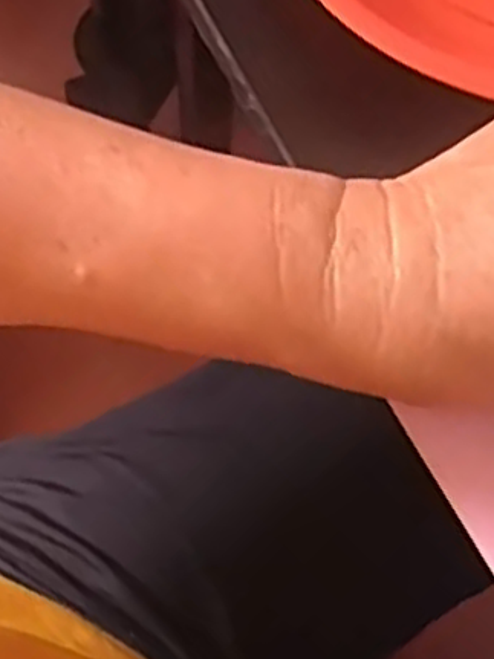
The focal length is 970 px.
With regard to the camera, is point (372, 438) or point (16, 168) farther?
point (372, 438)

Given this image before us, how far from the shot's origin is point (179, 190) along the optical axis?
9.43 inches

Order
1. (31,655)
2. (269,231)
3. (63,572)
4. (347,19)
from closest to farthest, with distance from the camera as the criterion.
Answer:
1. (269,231)
2. (31,655)
3. (347,19)
4. (63,572)

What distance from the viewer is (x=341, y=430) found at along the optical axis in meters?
0.408

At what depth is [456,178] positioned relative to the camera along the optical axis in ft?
0.806

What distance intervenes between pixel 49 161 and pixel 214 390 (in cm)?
22.0

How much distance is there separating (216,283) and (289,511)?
18.8 centimetres

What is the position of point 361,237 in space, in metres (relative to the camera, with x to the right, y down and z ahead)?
(0.028, -0.022, 0.238)

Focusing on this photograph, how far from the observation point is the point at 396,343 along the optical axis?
23.4 cm

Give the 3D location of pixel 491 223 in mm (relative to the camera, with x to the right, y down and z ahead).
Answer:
(58, -25, 234)

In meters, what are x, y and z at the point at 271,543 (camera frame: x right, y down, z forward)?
(0.010, 0.089, 0.399)

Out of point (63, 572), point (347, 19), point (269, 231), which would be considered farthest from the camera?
point (63, 572)

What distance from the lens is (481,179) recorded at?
0.241 m

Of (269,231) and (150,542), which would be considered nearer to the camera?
(269,231)

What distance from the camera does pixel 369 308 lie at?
234 millimetres

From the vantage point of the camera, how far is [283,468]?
408mm

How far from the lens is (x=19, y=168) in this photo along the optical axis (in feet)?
0.790

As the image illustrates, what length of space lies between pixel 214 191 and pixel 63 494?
0.215 metres

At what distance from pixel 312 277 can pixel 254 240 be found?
1.7 cm

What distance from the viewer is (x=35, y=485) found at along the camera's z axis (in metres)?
0.423

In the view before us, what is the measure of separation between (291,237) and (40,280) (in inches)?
2.50

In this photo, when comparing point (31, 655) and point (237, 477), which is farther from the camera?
point (237, 477)

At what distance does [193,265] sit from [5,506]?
221 mm
